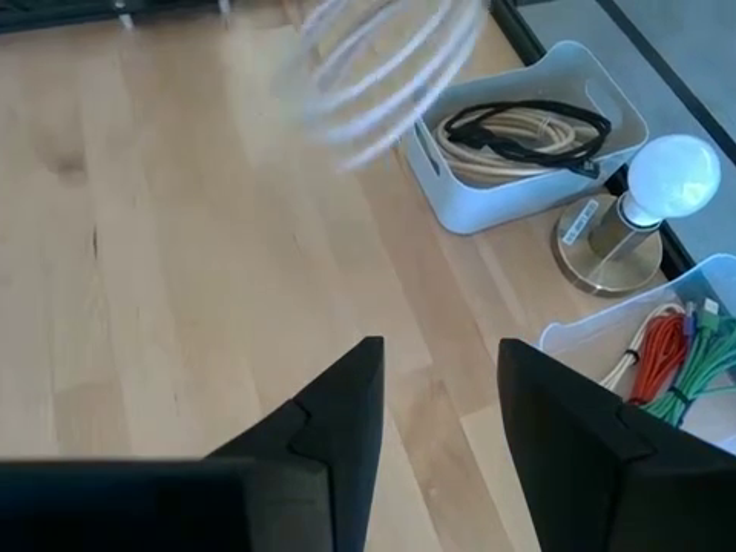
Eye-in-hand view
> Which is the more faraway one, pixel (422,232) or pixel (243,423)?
The farther one is pixel (422,232).
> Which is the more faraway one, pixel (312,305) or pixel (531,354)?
The farther one is pixel (312,305).
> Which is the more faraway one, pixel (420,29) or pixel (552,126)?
The farther one is pixel (552,126).
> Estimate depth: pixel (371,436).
It's 0.085 m away.
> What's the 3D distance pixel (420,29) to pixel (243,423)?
roughly 0.296 m
